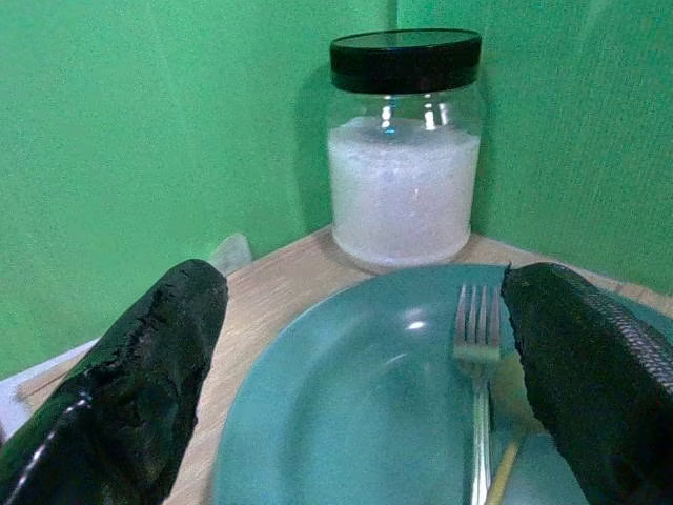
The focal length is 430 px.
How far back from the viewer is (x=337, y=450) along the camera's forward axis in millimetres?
193

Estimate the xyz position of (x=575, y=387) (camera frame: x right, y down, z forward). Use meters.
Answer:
(0.041, 0.024, 0.073)

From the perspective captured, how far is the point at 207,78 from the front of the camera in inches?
10.71

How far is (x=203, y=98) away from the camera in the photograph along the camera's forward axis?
0.900 feet

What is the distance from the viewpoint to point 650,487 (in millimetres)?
60

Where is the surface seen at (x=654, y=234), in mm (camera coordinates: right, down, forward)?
(204, -9, 270)

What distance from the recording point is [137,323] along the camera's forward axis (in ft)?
0.23

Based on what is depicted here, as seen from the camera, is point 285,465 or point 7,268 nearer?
point 285,465

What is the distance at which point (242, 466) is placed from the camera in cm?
16.7

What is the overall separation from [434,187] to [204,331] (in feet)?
0.73

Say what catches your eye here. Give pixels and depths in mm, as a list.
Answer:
- fork [475, 337]: 231 mm

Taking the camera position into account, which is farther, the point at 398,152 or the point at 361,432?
the point at 398,152

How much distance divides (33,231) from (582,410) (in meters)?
0.27

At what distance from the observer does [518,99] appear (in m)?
0.29

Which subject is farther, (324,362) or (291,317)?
(291,317)

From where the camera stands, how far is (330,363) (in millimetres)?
221

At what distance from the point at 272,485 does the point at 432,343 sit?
11.2 centimetres

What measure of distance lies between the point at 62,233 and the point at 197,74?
0.13m
